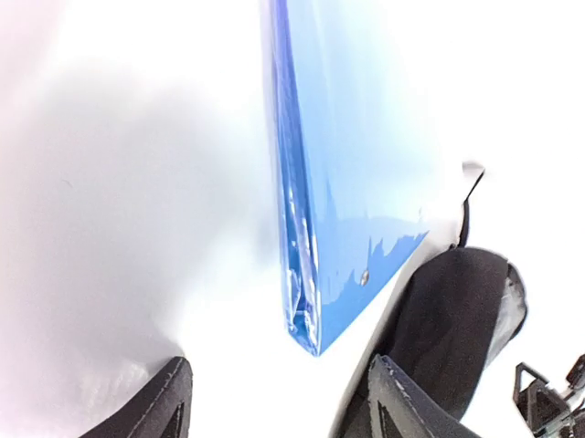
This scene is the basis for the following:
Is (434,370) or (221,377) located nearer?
(221,377)

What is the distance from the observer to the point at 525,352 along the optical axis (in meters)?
0.57

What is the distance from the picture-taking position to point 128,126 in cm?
6.7

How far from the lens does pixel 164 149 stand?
7.6 centimetres

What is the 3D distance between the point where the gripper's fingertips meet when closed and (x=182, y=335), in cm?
3.6

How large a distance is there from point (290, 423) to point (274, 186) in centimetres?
16.9

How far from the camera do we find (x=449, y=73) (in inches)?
11.06

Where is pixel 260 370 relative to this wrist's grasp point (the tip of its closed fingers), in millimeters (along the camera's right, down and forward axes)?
(-12, 24, 42)

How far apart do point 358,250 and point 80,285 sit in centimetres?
14.2

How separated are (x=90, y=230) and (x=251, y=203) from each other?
55mm

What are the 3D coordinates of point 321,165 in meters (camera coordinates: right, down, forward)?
(0.015, -0.019, 0.125)

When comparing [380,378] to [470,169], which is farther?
[470,169]

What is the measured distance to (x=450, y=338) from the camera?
0.798 ft

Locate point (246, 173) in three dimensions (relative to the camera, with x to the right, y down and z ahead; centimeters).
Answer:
(-1.2, -1.3, 10.0)

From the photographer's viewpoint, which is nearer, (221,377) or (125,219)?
(125,219)

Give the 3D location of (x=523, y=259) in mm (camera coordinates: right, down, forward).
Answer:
(642, 125, 662)

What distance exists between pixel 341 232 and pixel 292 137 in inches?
2.37

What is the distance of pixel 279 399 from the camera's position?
15.9 centimetres

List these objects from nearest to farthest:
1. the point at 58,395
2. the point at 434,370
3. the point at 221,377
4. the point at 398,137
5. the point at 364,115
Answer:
1. the point at 58,395
2. the point at 221,377
3. the point at 364,115
4. the point at 398,137
5. the point at 434,370

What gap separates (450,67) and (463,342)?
0.925ft

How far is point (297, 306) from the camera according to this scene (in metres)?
0.14

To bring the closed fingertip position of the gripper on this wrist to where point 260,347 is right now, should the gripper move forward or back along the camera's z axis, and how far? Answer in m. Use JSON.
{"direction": "forward", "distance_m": 0.037}

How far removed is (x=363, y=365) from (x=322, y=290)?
0.18 metres

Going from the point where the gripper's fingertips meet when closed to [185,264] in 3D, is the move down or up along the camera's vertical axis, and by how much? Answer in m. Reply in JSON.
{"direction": "up", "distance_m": 0.036}

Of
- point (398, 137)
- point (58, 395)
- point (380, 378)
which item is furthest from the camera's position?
point (398, 137)

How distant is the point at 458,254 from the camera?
314 mm

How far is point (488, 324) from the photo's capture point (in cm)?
23.7
